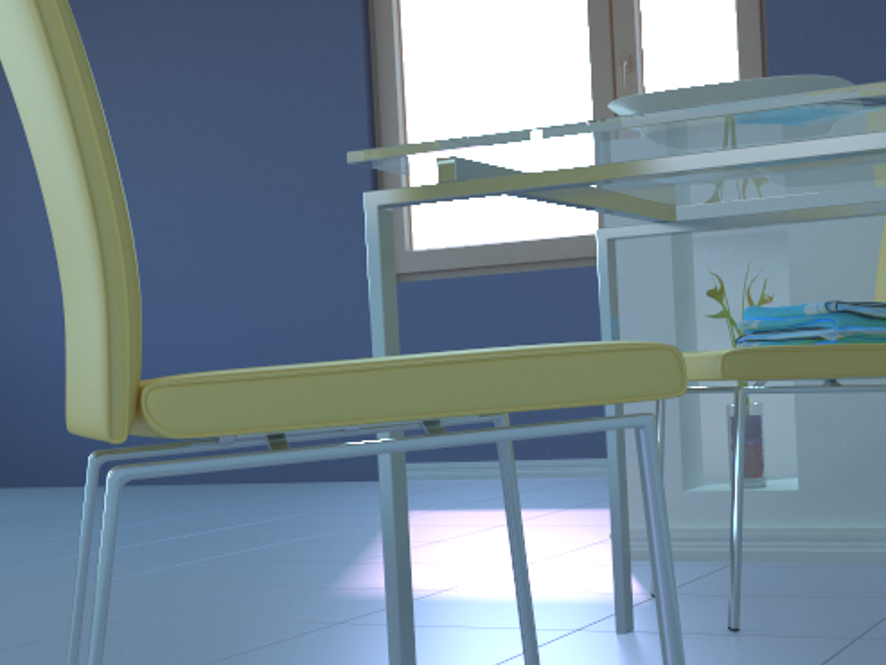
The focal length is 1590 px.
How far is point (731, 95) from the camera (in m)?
1.516
